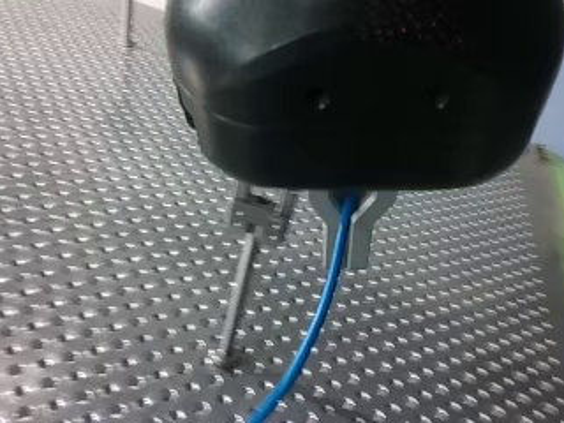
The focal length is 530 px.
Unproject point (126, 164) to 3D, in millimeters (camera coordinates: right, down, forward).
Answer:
(-137, -41, 481)

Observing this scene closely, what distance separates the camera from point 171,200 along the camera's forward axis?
0.455 metres

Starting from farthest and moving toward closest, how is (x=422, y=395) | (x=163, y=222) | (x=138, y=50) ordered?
(x=138, y=50), (x=163, y=222), (x=422, y=395)

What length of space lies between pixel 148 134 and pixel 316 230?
0.632ft

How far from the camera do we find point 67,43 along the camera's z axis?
65.2cm

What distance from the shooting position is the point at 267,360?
1.123 feet

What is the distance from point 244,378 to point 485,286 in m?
0.244

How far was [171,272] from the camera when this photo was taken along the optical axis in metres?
0.386

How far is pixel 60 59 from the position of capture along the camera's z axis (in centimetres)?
61.4

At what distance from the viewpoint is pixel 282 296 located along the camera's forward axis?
39.1cm

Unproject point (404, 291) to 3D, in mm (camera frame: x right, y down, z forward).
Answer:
(99, 65, 429)

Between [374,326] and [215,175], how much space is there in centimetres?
20.9

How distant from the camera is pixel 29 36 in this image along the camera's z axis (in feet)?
2.101

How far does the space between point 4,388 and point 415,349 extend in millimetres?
259

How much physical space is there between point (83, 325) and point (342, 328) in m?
0.172

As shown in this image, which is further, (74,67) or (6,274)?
(74,67)

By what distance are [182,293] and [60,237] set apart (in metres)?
0.098

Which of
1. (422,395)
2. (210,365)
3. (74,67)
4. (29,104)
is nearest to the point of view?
(210,365)

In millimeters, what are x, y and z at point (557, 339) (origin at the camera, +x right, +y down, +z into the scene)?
(226, 105, 427)

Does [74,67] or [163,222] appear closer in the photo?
[163,222]

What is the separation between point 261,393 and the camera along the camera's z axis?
1.052 ft

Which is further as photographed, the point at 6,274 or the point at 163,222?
the point at 163,222

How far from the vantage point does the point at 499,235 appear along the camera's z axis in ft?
1.762
